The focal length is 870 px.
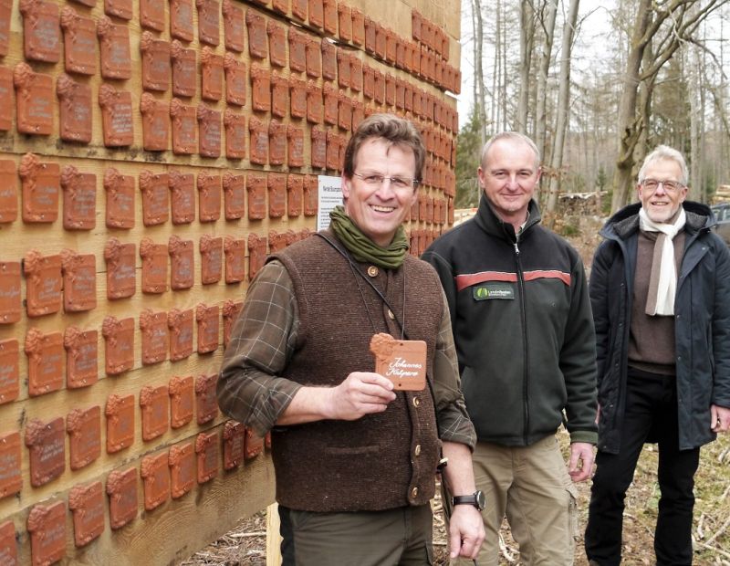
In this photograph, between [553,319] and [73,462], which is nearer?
[73,462]

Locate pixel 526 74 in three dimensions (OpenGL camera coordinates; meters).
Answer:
(4.82, 6.24, -25.92)

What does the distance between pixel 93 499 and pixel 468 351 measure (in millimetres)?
1650

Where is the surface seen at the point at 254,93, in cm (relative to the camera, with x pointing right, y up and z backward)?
(-48, 81, -372)

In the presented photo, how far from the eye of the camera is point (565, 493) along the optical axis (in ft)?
12.6

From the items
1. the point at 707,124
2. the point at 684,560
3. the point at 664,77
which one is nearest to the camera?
the point at 684,560

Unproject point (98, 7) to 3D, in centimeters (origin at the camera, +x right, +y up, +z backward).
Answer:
(-86, 89, -279)

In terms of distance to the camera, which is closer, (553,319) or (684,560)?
(553,319)

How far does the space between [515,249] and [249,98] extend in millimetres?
1322

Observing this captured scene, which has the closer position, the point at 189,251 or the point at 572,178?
the point at 189,251

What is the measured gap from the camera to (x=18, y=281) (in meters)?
2.48

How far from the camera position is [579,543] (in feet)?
19.4

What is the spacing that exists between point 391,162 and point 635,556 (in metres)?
4.01

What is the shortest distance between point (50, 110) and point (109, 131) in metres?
0.29

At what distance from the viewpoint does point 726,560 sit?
545cm

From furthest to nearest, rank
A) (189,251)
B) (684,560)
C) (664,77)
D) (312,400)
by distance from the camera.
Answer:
(664,77) > (684,560) > (189,251) > (312,400)

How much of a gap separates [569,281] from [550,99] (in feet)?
128

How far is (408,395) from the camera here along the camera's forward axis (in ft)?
8.41

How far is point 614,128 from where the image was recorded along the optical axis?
55.4 metres

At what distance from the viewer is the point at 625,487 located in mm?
4660

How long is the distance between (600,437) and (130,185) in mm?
2908

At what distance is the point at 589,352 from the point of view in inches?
157

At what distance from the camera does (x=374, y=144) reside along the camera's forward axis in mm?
2609
